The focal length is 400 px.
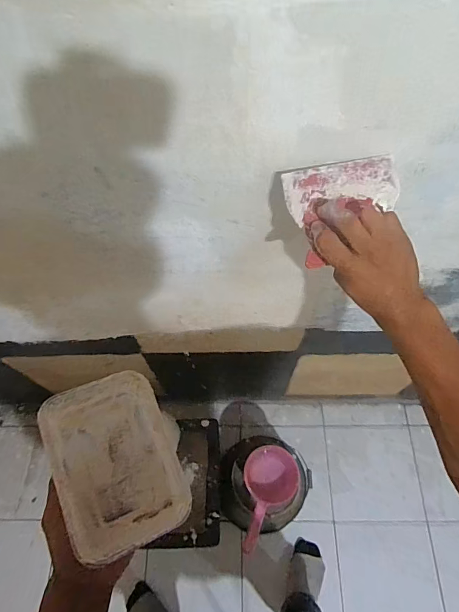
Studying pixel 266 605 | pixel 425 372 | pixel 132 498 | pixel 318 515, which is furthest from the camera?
pixel 318 515

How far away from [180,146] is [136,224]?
15.0 centimetres

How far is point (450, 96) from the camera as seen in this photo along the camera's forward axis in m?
0.375

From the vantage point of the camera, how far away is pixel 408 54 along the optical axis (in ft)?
1.122

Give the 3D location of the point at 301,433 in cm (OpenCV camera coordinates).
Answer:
(25.4, 44.8, 140.0)

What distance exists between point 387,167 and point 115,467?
448 mm

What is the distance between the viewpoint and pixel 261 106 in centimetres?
38.4

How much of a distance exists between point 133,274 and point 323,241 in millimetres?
369

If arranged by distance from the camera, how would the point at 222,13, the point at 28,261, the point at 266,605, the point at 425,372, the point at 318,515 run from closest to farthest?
the point at 222,13 < the point at 425,372 < the point at 28,261 < the point at 266,605 < the point at 318,515

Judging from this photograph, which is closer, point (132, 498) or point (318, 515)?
point (132, 498)

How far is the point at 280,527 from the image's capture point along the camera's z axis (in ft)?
4.065

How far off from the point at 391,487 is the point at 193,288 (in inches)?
40.86

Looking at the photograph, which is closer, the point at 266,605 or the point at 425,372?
the point at 425,372

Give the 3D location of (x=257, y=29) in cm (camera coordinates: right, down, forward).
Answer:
(2.3, -22.3, 32.0)

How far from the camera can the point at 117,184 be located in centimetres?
47.4

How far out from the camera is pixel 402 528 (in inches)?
48.62

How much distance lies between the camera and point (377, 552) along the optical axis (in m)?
1.214

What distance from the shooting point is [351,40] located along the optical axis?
332 millimetres

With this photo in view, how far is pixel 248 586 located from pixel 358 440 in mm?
571

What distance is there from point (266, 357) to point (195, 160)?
41.55 inches

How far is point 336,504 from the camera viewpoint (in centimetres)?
129.2

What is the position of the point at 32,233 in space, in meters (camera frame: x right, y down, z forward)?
(-0.276, -0.102, 0.557)

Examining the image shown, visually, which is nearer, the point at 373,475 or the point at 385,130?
the point at 385,130
